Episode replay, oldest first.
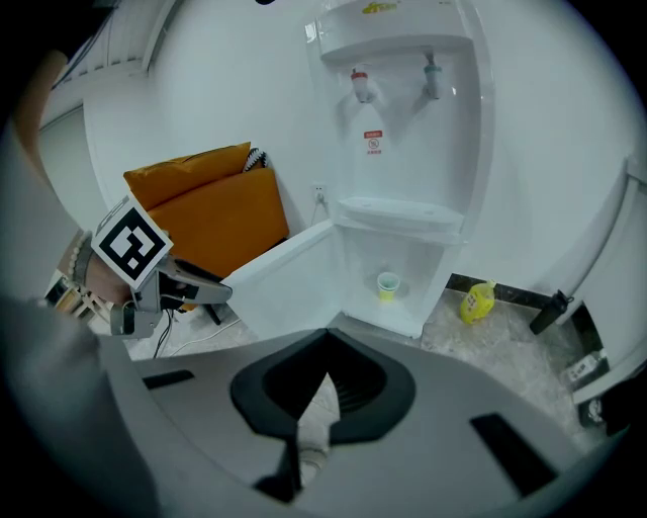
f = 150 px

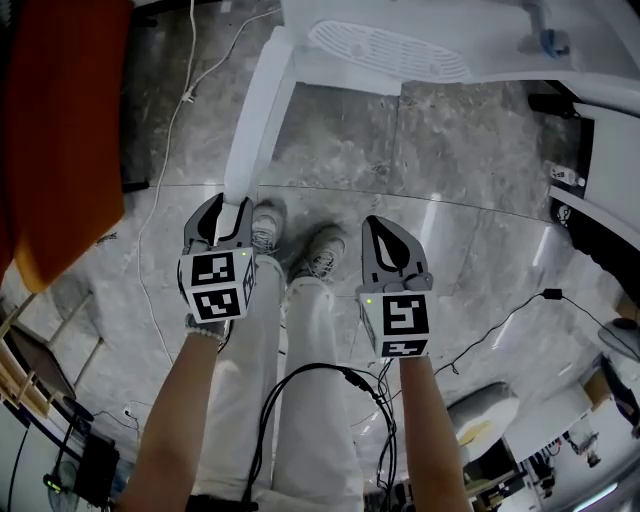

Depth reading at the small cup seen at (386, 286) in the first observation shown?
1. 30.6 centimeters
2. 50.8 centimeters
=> 2
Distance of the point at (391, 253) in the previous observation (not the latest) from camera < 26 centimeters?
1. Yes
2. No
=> 2
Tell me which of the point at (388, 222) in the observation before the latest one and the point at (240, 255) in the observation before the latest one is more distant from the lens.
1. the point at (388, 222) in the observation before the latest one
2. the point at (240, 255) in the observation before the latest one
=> 2
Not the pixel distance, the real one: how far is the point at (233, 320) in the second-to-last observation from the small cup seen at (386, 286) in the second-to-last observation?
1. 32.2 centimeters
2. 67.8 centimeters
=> 2
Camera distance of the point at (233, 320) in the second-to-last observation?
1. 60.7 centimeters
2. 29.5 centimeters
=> 1
